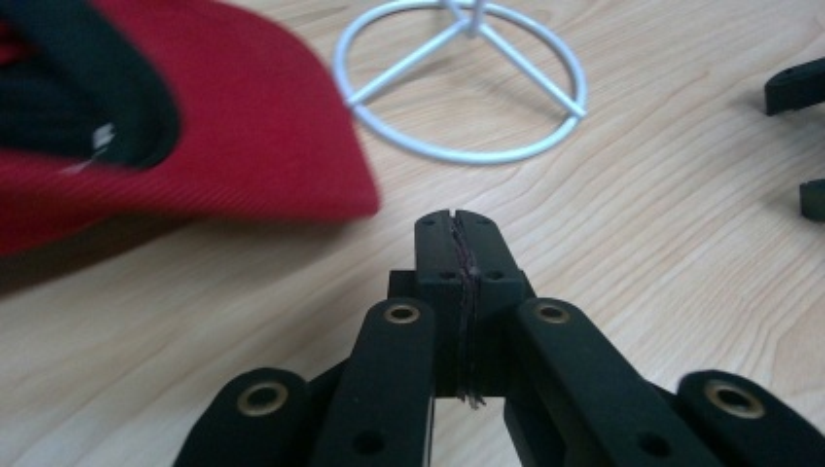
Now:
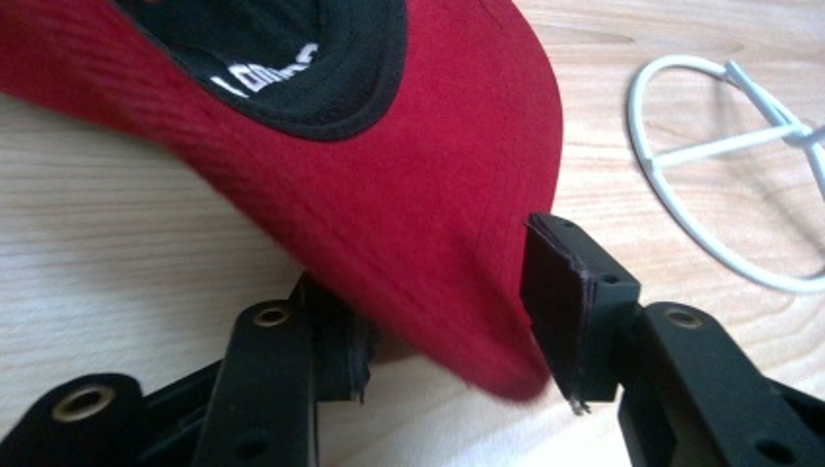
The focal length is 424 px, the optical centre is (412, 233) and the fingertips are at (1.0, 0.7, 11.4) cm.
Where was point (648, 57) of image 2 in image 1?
[361, 16]
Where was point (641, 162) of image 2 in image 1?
[347, 106]
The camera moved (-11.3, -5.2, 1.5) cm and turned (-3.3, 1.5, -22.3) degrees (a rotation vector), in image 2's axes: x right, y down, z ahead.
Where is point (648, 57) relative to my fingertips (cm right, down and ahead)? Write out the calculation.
Match in image 1: (361, 16)
Lens distortion: small
Without the rotation = (361, 16) rotated by (3.3, -1.5, 22.3) degrees = (442, -21)
Disparity in x = 442 − 648 = -206 px
Pixels from centre = 442 − 412 = 30 px
Depth = (focal length × move right − pixels from centre × move ahead) ÷ disparity = (424 × (-11.3) − 30 × 1.5) ÷ (-206) = (-4791.2 − 45) ÷ (-206) = -4836.2 ÷ (-206) = 23.5 cm
Right of the camera ≈ 13.2 cm
Down from the camera ≈ -9.9 cm
From the fingertips = (right, down, depth) − fingertips = (13.2, -9.9, 23.5) − (1.0, 0.7, 11.4) = (12.2, -10.6, 12.1) cm
Is that point where the fingertips would close? no
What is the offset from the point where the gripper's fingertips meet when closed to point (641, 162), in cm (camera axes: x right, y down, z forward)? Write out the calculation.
Match in image 1: (347, 106)
Lens distortion: small
Without the rotation = (347, 106) rotated by (3.3, -1.5, 22.3) degrees = (394, 61)
Disparity in x = 394 − 641 = -247 px
Pixels from centre = 394 − 412 = -18 px
Depth = (focal length × move right − pixels from centre × move ahead) ÷ disparity = (424 × (-11.3) − (-18) × 1.5) ÷ (-247) = (-4791.2 − (-27)) ÷ (-247) = -4764.2 ÷ (-247) = 19.3 cm
Right of the camera = (x − centre x) × depth ÷ focal length = (641 − 412) × 19.3 ÷ 424 = 10.4 cm
Down from the camera = (y − centre y) × depth ÷ focal length = (162 − 233) × 19.3 ÷ 424 = -3.2 cm
From the fingertips = (right, down, depth) − fingertips = (10.4, -3.2, 19.3) − (1.0, 0.7, 11.4) = (9.4, -3.9, 7.9) cm
Is that point where the fingertips would close? no
